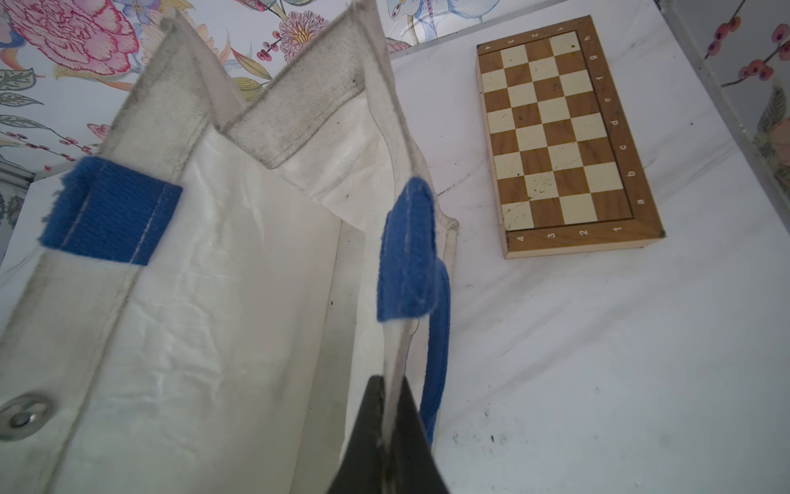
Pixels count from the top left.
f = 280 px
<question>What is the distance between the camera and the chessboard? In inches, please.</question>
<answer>About 10 inches</answer>
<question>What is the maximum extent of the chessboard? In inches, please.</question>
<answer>About 10 inches</answer>
